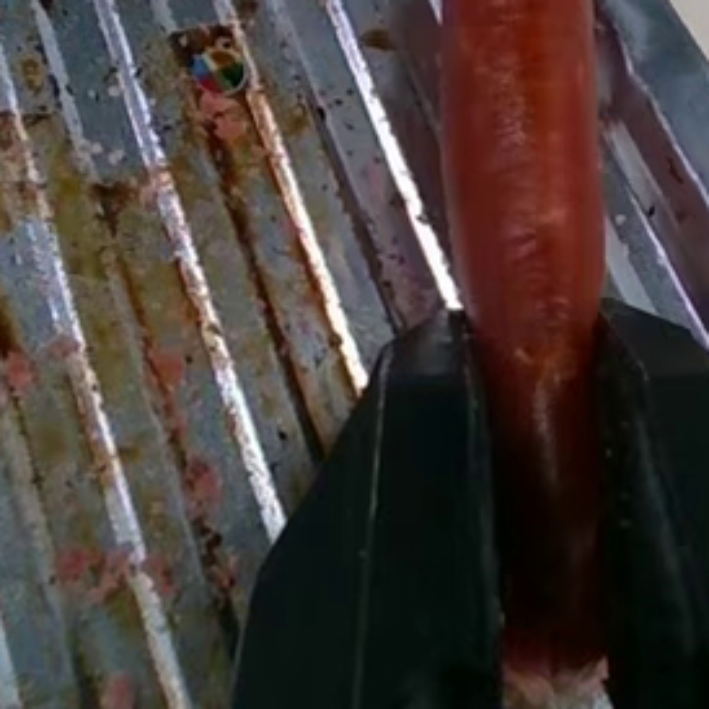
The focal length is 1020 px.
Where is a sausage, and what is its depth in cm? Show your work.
Pixel: (523, 153)
Edge pixels: (450, 232), (603, 228)
Span in the image = √((603 - 450)² + (232 - 228)²) = 153 px
Actual span ≈ 1.5 cm
Distance = focal length · actual span / span in the image = 1020 · 1.5 / 153 = 10.0 cm
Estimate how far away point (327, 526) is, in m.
0.070
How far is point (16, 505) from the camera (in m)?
0.094
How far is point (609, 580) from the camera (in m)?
0.079
